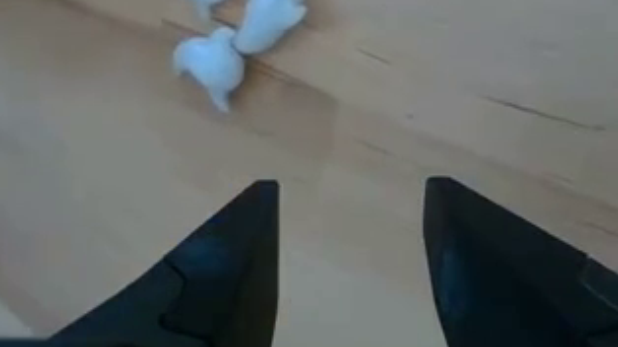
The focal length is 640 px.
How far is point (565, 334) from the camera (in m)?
0.062
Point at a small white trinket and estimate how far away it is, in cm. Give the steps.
Pixel: (205, 56)
Endpoints: (200, 39), (224, 112)
Apparent size = sqrt((224 - 200)**2 + (112 - 39)**2) = 77 px
True size ~ 2.3 cm
Distance = focal length * true size / apparent size = 640 * 2.3 / 77 = 19.1 cm
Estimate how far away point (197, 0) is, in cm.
19.8
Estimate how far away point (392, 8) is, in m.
0.166
